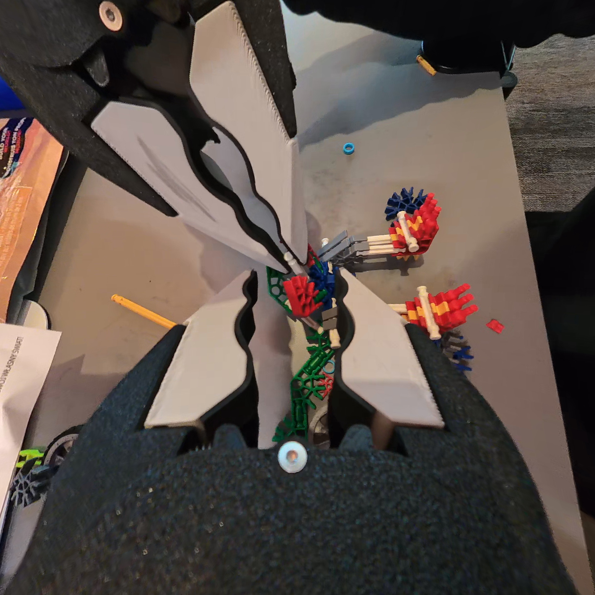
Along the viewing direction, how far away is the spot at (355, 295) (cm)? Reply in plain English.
I'd say 10.8cm.
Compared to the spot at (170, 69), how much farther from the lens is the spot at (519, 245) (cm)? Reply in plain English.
9.1cm farther.
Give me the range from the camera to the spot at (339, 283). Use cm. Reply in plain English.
It's roughly 12.3cm from the lens.
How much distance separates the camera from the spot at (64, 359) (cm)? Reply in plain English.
Roughly 19.8cm.
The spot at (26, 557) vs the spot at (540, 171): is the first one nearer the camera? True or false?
True.
